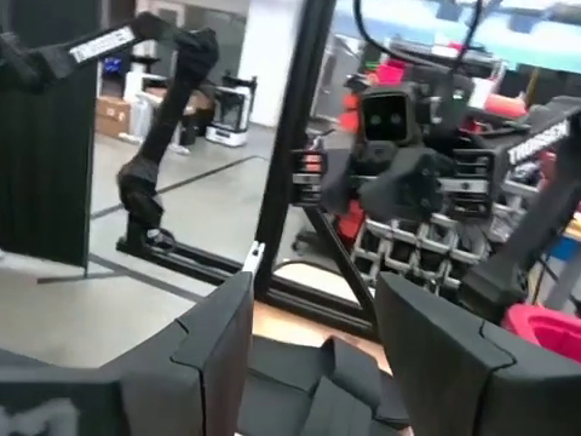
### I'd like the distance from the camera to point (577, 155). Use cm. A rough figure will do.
53 cm

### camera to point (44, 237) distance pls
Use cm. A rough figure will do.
184 cm

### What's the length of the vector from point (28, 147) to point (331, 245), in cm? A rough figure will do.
168 cm

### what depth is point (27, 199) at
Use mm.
1779 mm

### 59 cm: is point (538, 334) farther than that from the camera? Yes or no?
No

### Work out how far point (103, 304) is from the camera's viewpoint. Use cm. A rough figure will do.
178 cm

